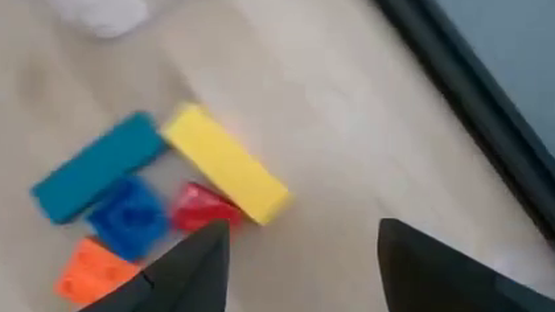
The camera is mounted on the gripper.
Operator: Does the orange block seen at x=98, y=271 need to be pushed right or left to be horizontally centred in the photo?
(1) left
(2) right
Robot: 2
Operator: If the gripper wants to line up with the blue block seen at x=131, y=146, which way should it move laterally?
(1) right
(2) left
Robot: 2
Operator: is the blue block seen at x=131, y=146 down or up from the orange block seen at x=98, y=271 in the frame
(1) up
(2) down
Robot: 1
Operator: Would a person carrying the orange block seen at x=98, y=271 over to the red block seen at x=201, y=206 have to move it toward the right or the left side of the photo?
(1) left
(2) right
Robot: 2
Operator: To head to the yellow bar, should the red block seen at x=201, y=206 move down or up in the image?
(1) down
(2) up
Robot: 2
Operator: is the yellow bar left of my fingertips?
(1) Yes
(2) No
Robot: 1
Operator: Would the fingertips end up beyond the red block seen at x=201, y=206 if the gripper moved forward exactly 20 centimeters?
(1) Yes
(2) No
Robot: 1
